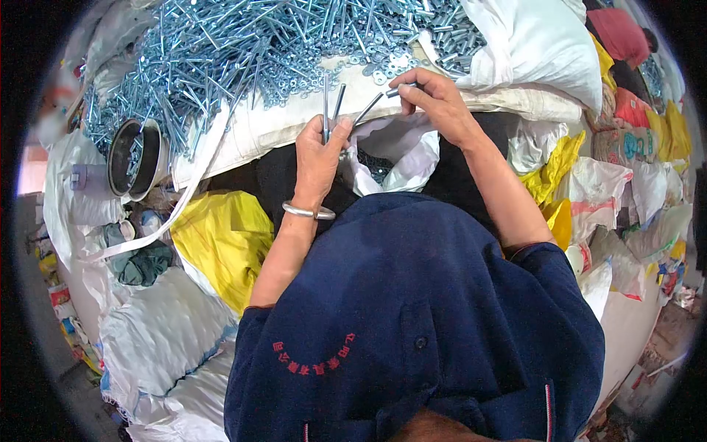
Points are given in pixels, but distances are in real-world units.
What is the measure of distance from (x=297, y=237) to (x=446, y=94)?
0.279 meters

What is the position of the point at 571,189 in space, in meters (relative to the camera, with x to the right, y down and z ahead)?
(0.704, -0.099, 0.524)

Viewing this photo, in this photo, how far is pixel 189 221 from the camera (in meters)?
0.494

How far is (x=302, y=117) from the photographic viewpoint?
37.3cm

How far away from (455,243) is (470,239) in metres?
0.027

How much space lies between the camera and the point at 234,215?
526 millimetres

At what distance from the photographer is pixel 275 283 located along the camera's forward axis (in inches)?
12.26

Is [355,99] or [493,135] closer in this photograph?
[355,99]

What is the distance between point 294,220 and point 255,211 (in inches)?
12.25

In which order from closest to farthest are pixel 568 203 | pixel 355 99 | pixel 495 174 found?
1. pixel 495 174
2. pixel 355 99
3. pixel 568 203

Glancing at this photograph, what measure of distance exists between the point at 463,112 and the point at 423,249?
0.578 feet

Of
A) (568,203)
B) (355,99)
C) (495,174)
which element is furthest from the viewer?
(568,203)

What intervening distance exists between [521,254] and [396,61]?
0.399 m

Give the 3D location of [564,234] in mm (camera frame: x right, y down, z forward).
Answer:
(595, 48, 478)

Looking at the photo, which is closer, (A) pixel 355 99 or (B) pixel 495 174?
(B) pixel 495 174

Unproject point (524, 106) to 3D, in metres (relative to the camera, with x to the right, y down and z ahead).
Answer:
(0.363, -0.253, 0.374)

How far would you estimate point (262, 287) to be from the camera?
0.316 meters

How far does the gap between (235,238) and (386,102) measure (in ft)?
1.404

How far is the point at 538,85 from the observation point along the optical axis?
35.8cm

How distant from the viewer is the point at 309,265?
0.303 m

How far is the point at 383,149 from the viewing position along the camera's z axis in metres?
0.869

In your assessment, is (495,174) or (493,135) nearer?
(495,174)

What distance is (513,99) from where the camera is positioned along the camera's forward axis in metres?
0.370
